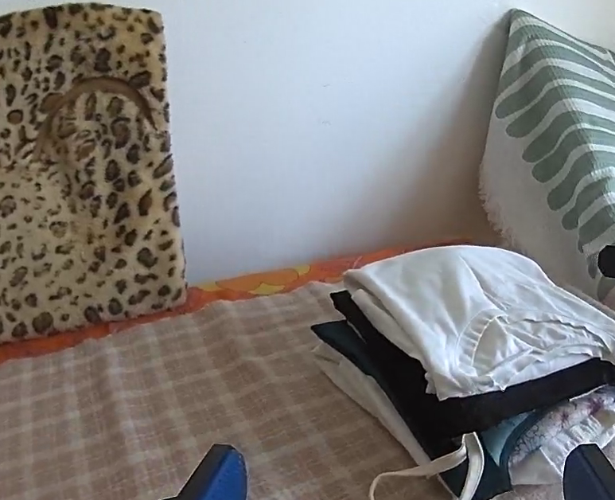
What depth does the camera see the checked blanket at <57, 427> at? I need it in mm. 360 millimetres
Who is nearer to the camera, the green-striped pillow at <606, 173> or the leopard cushion at <33, 173>? the leopard cushion
How far away does point <598, 402> sit from the point where this was shot? I need it in mm. 350 millimetres
How much farther away does point <207, 277> sit than point <297, 443>? I need it in mm. 333 millimetres
I wonder if point <19, 205> is further away from the camera than point <580, 341>. Write 1 for yes and 0 for no. 1
Tell me the depth offset from point <94, 337> to point <427, 199>. I need it in mm. 331 millimetres
Estimate the real-world distance between point <427, 199> and the green-striped pillow at <606, 173>. I need it in mm. 306 millimetres
